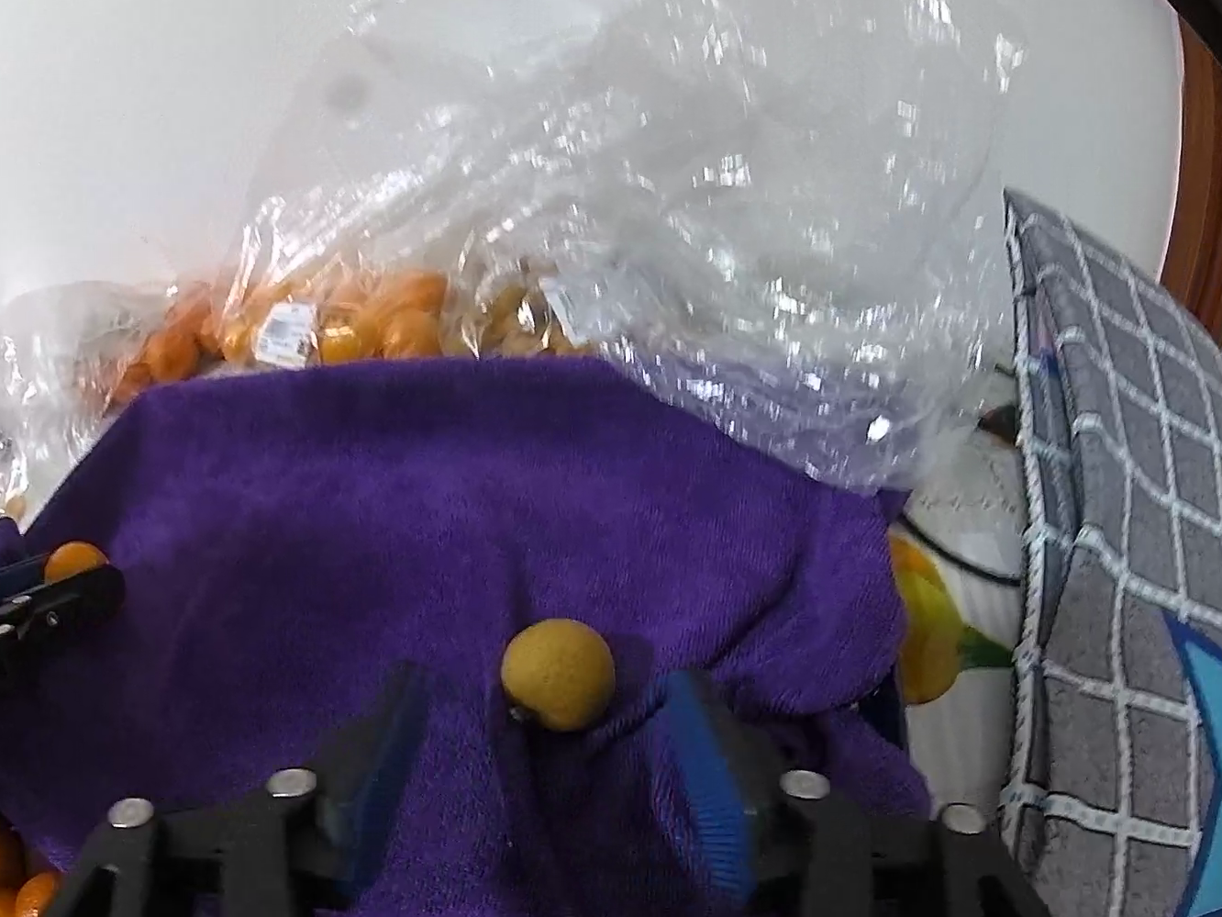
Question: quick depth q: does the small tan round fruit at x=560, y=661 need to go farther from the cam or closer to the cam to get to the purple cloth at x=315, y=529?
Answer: farther

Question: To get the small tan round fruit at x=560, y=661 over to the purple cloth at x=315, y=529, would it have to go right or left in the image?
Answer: left

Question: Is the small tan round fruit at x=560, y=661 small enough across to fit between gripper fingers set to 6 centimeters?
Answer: yep

